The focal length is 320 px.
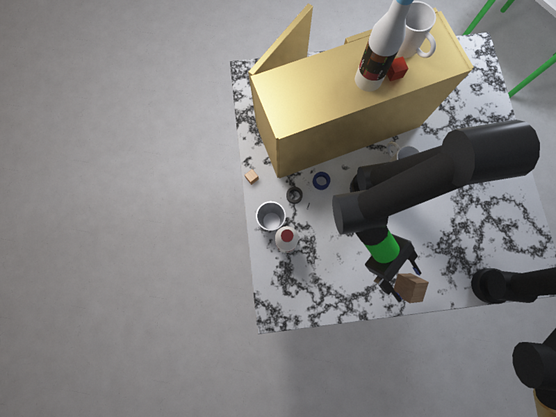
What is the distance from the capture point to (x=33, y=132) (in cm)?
167.7

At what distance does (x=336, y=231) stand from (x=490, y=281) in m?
0.406

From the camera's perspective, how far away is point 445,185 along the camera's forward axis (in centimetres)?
44.4

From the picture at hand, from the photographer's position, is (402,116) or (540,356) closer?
(540,356)

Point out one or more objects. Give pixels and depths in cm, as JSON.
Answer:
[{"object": "mug", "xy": [415, 38], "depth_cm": 66.7}, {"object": "cube", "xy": [251, 176], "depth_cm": 92.9}, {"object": "block", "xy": [411, 288], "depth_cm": 71.6}]

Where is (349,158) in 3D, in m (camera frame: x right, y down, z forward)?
(0.215, -0.152, 0.970)

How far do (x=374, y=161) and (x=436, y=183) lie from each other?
53.3cm

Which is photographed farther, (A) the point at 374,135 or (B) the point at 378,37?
(A) the point at 374,135

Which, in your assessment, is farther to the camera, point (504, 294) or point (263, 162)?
point (263, 162)

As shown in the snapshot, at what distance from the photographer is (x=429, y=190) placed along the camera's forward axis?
1.512ft

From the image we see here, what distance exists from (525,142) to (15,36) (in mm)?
2432

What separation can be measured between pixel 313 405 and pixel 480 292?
3.006 ft

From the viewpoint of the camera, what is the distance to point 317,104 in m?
0.703

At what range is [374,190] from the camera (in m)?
0.531

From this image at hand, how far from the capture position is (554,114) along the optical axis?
1.675 m

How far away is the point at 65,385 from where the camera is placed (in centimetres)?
141.9

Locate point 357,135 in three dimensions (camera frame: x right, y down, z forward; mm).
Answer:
(212, -193, 855)

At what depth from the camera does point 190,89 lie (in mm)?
1723
